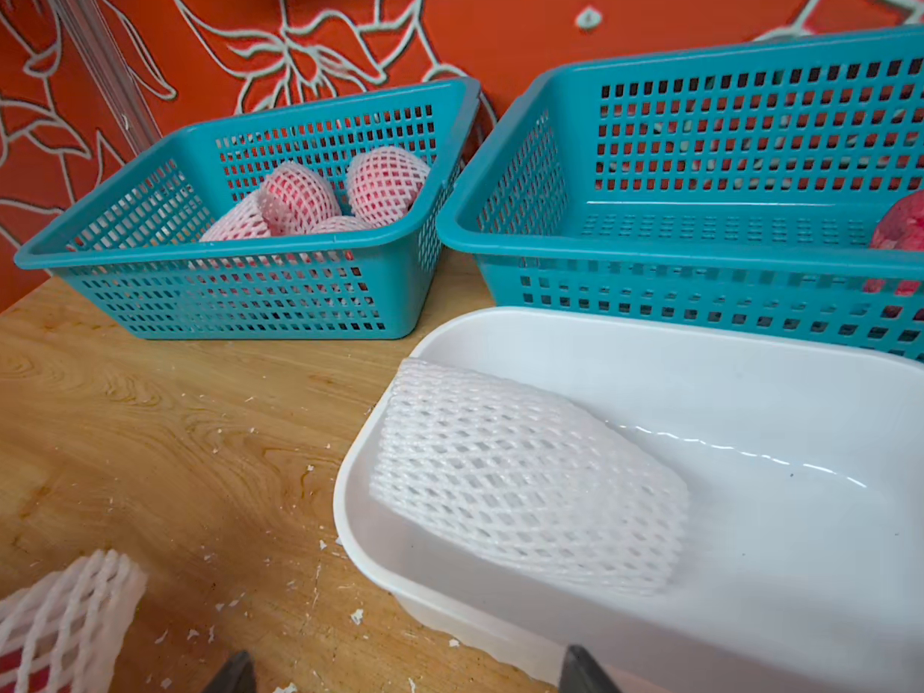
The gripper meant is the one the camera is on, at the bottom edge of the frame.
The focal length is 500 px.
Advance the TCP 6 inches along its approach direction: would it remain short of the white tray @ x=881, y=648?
no
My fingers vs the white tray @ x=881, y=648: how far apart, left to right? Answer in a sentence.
In the left-right direction, the white tray @ x=881, y=648 is displaced from the claw by 7.2 inches to the right.
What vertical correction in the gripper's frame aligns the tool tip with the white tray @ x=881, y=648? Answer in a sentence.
For the arm to point straight at the white tray @ x=881, y=648, its up/down shift in gripper coordinates is 3.3 inches down.
